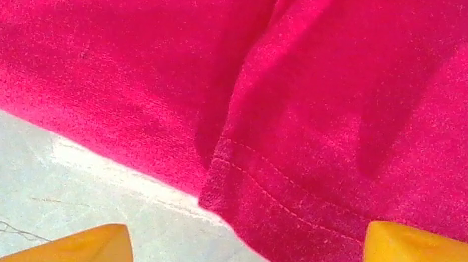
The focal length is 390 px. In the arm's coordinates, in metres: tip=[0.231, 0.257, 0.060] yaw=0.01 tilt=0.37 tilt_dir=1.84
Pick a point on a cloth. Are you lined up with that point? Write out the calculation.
Cloth: at (315, 42)
Where the gripper would land: (257, 190)
Offset right in the image ≈ 0.019 m
Offset up in the image ≈ 0.048 m
Image right, in the arm's axes = (cos(yaw), sin(yaw)) = (cos(0.01), sin(0.01)) = (1.000, 0.010)
Image up, in the arm's axes = (-sin(yaw), cos(yaw)) = (-0.010, 1.000)
Move = offset right × image right + offset up × image up = 0.019 × (1.000, 0.010) + 0.048 × (-0.010, 1.000) = (0.019, 0.048) m
Goal = tip + move = (0.231, 0.257) + (0.019, 0.048) = (0.250, 0.305) m
Length of the move = √(0.019² + 0.048²) = 0.052 m
Lined up (within 0.02 m)? 0.052 ≥ 0.02, so no
